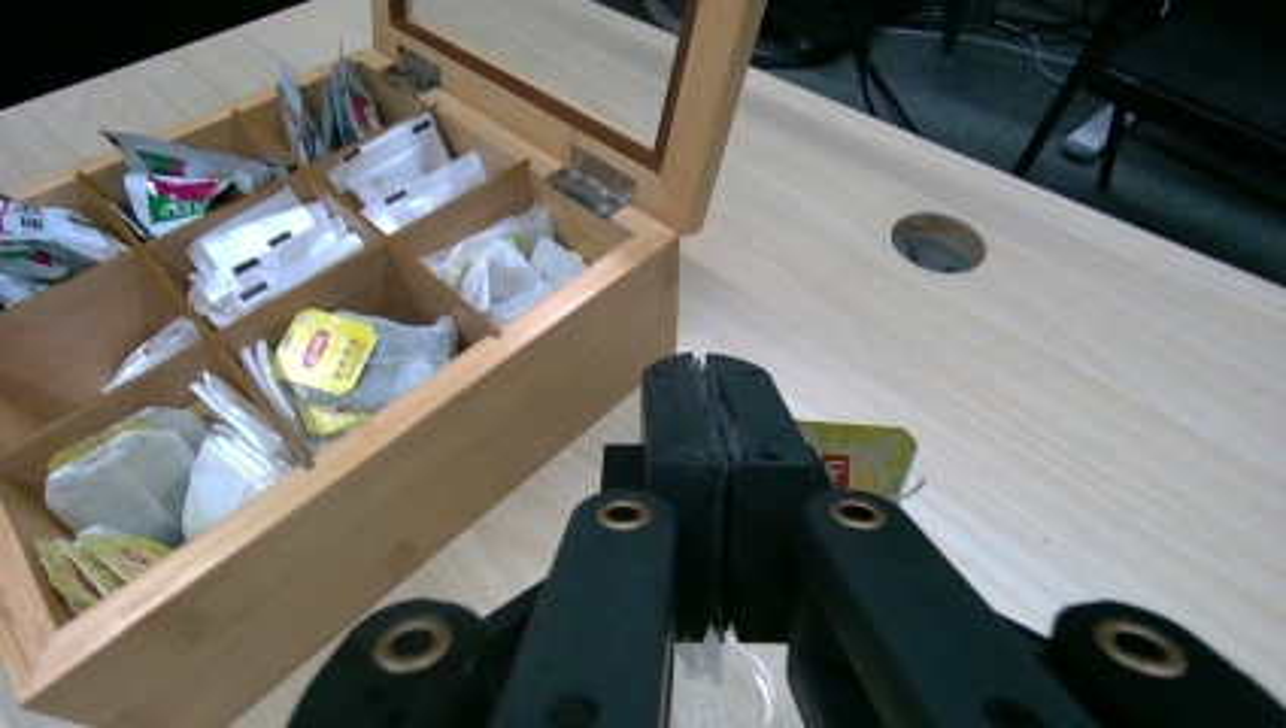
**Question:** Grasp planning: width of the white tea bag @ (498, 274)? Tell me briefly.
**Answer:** A grasp on the white tea bag @ (498, 274) requires a jaw opening of about 2.0cm.

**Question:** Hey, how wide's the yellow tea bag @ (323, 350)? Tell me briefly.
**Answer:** The width across the yellow tea bag @ (323, 350) works out to 3.1cm.

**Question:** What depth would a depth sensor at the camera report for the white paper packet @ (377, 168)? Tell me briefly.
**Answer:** From where the picture was taken, the white paper packet @ (377, 168) is about 30.1cm away.

